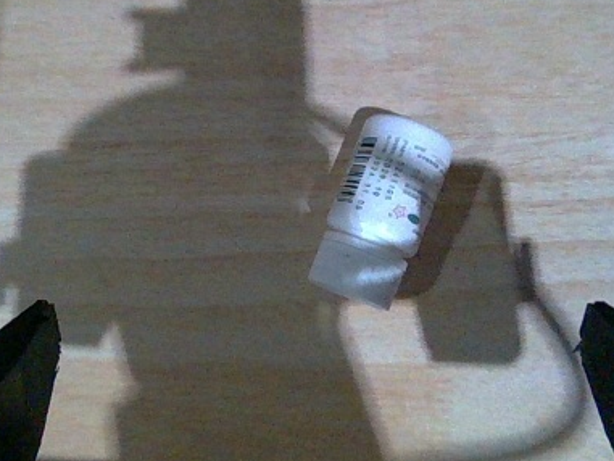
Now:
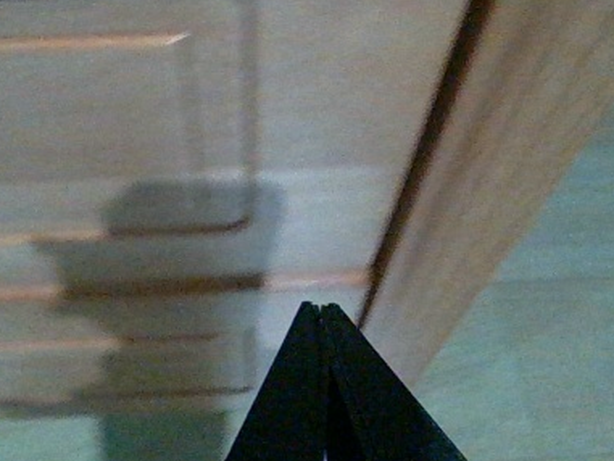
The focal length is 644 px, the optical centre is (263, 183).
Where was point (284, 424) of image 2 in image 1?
on the gripper
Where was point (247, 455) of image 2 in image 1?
on the gripper
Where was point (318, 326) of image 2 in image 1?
on the gripper
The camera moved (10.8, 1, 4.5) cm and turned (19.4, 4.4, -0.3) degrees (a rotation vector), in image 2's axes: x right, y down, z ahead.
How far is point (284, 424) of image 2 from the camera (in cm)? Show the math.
Same point in image 1: it moves with the camera, so can't triangulate
Depth ≈ 7.2 cm
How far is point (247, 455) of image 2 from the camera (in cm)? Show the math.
Same point in image 1: it moves with the camera, so can't triangulate
Depth ≈ 6.8 cm
